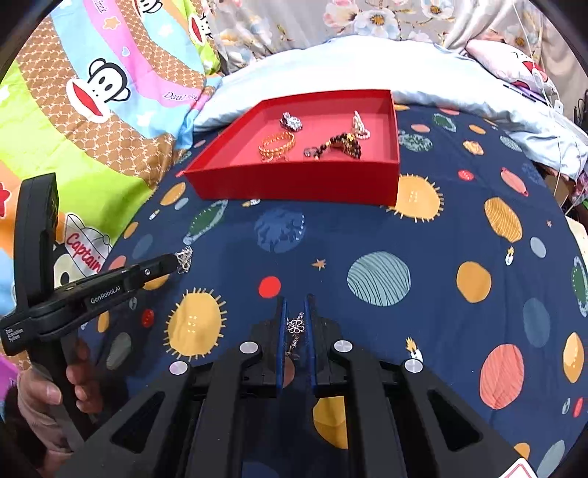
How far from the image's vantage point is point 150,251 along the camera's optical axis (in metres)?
0.252

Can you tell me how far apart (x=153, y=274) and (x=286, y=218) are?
136 millimetres

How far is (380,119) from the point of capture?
12.19 inches

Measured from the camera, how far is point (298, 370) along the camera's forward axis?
0.137m

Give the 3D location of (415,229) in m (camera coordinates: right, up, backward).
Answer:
(0.105, 0.015, -0.179)

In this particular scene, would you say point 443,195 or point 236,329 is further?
point 443,195

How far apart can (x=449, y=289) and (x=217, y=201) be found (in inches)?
10.40

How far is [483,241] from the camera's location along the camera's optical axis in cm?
15.2

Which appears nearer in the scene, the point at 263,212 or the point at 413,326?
the point at 413,326

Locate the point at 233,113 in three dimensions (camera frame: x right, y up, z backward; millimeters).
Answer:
(-133, 289, -417)

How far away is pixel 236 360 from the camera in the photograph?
0.065 metres

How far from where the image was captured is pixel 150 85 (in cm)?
44.1

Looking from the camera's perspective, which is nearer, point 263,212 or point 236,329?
point 236,329

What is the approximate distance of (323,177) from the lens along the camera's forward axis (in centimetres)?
19.6

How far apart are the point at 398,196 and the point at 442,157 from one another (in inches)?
4.16

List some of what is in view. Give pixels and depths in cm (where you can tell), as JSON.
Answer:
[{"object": "pale pillow", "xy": [331, 63], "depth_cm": 56.0}, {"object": "silver flower earring", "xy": [296, 327], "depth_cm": 15.6}, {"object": "cartoon blanket", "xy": [74, 110]}]

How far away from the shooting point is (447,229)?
6.66 inches

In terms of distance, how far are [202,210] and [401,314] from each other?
0.821 feet
